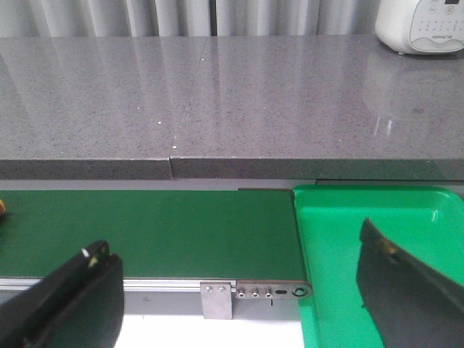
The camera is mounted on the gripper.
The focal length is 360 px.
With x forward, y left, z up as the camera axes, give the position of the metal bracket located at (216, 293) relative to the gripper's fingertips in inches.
(10.9, 0.7, -4.3)

